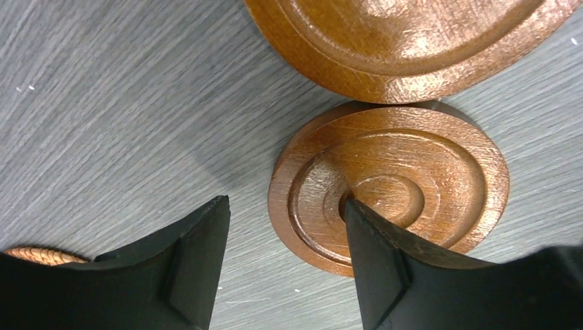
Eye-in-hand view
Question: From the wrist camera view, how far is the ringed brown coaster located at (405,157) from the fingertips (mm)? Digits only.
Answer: 61

